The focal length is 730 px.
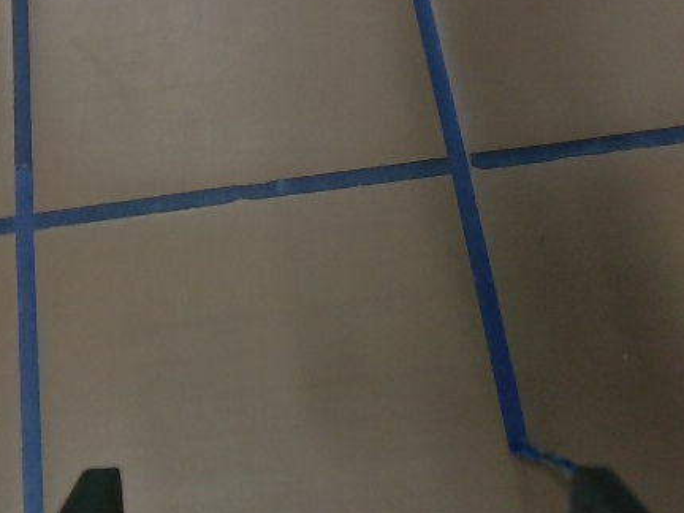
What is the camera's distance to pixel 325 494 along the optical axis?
0.361 metres

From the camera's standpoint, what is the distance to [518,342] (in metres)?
0.385

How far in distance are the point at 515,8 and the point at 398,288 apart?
19.2cm

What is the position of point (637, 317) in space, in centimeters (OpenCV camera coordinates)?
(15.2, 3.1, 39.1)

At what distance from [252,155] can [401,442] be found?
0.570 ft

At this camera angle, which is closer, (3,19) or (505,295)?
(505,295)

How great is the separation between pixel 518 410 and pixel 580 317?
0.195 ft

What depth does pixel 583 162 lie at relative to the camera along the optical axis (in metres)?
0.416

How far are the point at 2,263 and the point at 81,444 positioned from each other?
0.108 meters

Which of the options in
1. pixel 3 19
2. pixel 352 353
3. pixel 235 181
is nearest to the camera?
pixel 352 353

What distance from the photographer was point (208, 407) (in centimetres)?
37.0

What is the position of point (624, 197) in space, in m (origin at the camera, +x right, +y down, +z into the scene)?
(0.154, -0.033, 0.411)

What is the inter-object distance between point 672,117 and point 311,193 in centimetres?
21.0

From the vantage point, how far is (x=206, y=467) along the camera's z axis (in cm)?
36.2

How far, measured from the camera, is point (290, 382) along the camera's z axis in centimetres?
37.6

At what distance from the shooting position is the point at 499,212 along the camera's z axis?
0.406 m

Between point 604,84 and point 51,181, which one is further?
point 604,84

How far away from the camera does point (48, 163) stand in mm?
407

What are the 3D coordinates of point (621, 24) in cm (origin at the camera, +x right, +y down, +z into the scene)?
(16.7, -13.9, 44.5)

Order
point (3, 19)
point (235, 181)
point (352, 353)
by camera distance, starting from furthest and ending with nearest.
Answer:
point (3, 19) → point (235, 181) → point (352, 353)

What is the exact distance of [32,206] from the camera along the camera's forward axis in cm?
39.9

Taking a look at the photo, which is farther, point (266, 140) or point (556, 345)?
point (266, 140)

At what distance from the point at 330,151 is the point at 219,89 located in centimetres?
7.6
